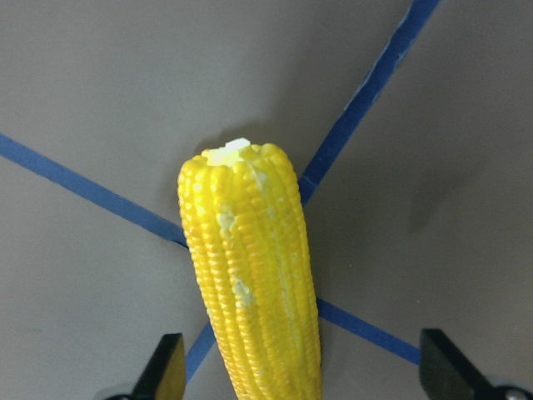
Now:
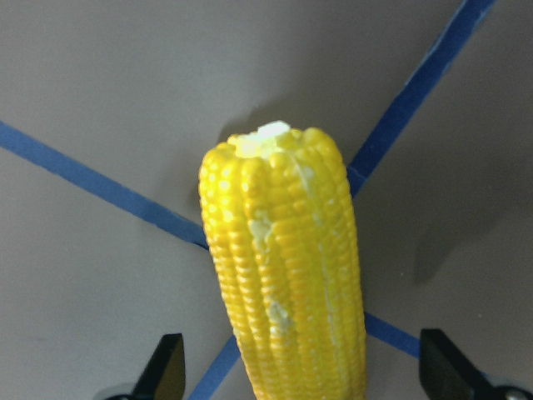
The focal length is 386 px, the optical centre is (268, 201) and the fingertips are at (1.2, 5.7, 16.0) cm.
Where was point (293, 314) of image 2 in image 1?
[254, 290]
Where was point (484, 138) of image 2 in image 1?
[410, 152]
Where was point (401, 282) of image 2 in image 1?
[350, 271]
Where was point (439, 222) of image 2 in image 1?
[378, 220]
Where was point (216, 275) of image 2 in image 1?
[192, 263]
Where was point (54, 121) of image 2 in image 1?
[56, 138]
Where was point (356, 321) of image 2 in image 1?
[307, 299]
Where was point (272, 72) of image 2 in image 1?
[237, 99]
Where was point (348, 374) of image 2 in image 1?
[302, 344]
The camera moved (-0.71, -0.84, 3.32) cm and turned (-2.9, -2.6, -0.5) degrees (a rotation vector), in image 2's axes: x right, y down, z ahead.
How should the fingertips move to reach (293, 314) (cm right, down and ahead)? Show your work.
Same point in image 1: (254, 290)
Lens distortion: small
Corrected for the turn = (254, 290) rotated by (2.9, 2.6, 0.5) degrees = (271, 270)
Disparity in y = 270 - 314 = -44 px
Pixels from centre = 270 - 201 = 69 px
Depth = (focal length * move down - pixels from centre * move ahead) / disparity = (386 * (-0.84) - 69 * 3.32) / (-44) = (-324.24 - 229.08) / (-44) = -553.32 / (-44) = 12.6 cm
Right of the camera = (x - centre x) * depth / focal length = (293 - 268) * 12.6 / 386 = 0.8 cm
Down from the camera = (y - centre y) * depth / focal length = (314 - 201) * 12.6 / 386 = 3.7 cm
From the fingertips = (right, down, depth) - fingertips = (0.8, 3.7, 12.6) - (1.2, 5.7, 16.0) = (-0.4, -2.0, -3.4) cm
If I closed now, would that point be between the fingertips? no
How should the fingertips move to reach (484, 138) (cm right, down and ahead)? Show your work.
Same point in image 1: (410, 152)
Lens distortion: small
Corrected for the turn = (410, 152) rotated by (2.9, 2.6, 0.5) degrees = (432, 132)
Disparity in x = 432 - 484 = -52 px
Pixels from centre = 432 - 268 = 164 px
Depth = (focal length * move right - pixels from centre * move ahead) / disparity = (386 * (-0.71) - 164 * 3.32) / (-52) = (-274.06 - 544.48) / (-52) = -818.54 / (-52) = 15.7 cm
Right of the camera = (x - centre x) * depth / focal length = (484 - 268) * 15.7 / 386 = 8.8 cm
Down from the camera = (y - centre y) * depth / focal length = (138 - 201) * 15.7 / 386 = -2.6 cm
From the fingertips = (right, down, depth) - fingertips = (8.8, -2.6, 15.7) - (1.2, 5.7, 16.0) = (7.6, -8.3, -0.3) cm
If I closed now, would that point be between the fingertips? no
